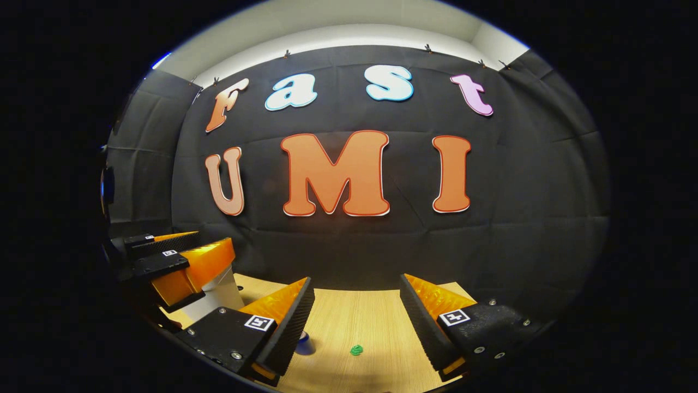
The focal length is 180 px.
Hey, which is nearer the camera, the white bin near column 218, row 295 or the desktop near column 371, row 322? the white bin
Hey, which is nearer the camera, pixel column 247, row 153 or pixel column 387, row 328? pixel column 387, row 328
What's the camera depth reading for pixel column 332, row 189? 57.4cm
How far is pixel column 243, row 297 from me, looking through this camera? 51.0cm
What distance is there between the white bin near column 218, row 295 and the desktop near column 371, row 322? 46.0cm
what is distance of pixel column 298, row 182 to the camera 58.6cm
